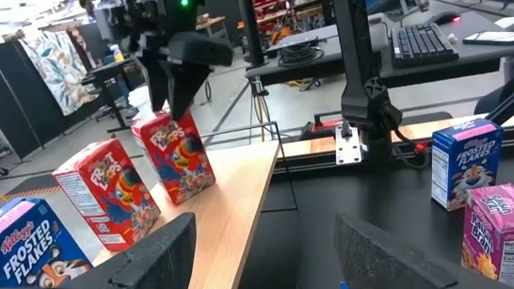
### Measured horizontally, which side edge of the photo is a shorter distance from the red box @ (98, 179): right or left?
Left.

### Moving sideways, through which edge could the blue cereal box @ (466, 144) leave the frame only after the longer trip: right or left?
Left.

